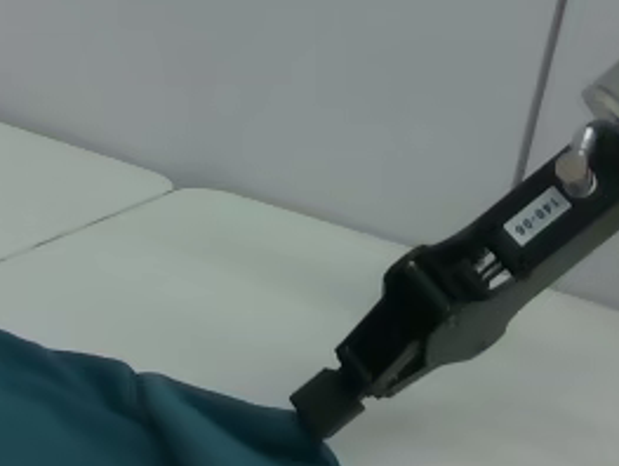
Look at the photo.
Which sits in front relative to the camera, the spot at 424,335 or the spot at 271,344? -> the spot at 424,335
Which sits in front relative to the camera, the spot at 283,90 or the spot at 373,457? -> the spot at 373,457
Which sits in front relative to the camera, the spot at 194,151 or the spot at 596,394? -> the spot at 596,394
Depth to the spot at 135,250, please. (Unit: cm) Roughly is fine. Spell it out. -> seventy-four centimetres
